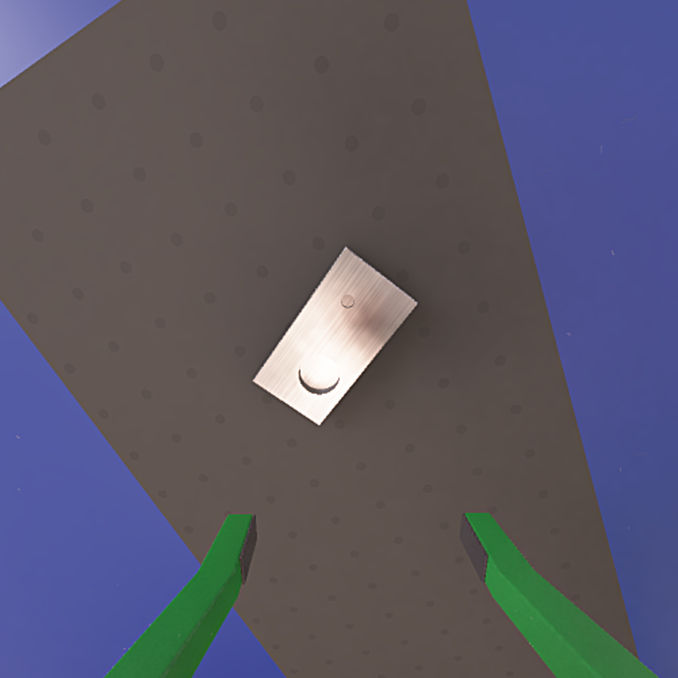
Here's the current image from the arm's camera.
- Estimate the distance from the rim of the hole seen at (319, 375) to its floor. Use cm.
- 0.9 centimeters
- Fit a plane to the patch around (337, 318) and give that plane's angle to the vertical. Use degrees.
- 90 deg
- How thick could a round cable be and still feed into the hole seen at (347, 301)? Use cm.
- 0.7 centimeters
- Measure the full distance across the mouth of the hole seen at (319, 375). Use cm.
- 2.3 centimeters
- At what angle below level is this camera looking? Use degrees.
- 76 deg
